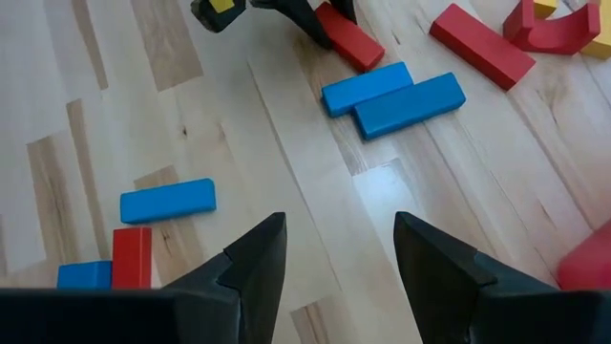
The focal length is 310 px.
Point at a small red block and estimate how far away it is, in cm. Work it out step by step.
Pixel: (478, 44)
Endpoints: (439, 17), (522, 77)
Apparent size = √((522 - 439)² + (77 - 17)²) = 102 px
Actual size ≈ 8.8 cm
Depth = focal length × actual size / apparent size = 310 × 8.8 / 102 = 26.7 cm
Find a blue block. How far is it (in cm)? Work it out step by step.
Pixel: (423, 100)
Endpoints: (358, 124), (460, 87)
Apparent size = √((460 - 358)² + (124 - 87)²) = 109 px
Actual size ≈ 9.1 cm
Depth = focal length × actual size / apparent size = 310 × 9.1 / 109 = 25.9 cm
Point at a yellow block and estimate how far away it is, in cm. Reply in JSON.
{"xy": [597, 49], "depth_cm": 26.6}
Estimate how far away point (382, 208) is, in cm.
25.4
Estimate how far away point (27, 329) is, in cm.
3.7
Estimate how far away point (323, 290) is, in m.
0.241
